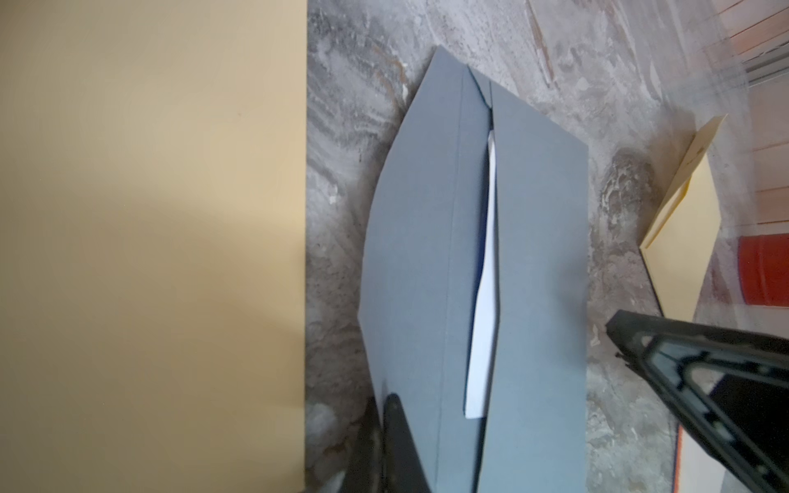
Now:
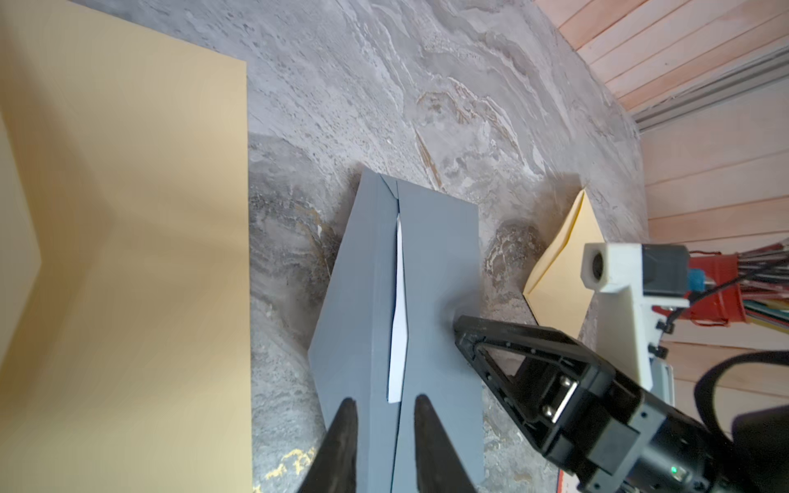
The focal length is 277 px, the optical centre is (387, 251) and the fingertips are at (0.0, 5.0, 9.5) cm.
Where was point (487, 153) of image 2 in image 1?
[603, 53]
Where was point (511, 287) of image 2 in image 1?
[627, 236]
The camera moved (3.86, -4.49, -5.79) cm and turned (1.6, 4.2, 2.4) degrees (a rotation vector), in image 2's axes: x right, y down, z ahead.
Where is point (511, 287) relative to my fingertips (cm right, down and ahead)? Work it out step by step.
In image 1: (627, 236)
Lens distortion: small
Corrected for the turn = (627, 236) rotated by (-1.6, -4.2, -2.4) degrees = (593, 235)
Disparity in x = 593 − 511 = 82 px
Pixels from centre = 593 − 387 = 206 px
Depth = (focal length × move right − pixels from centre × move ahead) ÷ disparity = (277 × 3.86 − 206 × (-5.79)) ÷ 82 = (1069.22 − (-1192.74)) ÷ 82 = 2261.96 ÷ 82 = 27.6 cm
Right of the camera ≈ 12.3 cm
Down from the camera ≈ 3.4 cm
Offset = (right, down, depth) − fingertips = (12.3, 3.4, 27.6) − (0.0, 5.0, 9.5) = (12.3, -1.6, 18.1) cm
Between the fingers? no
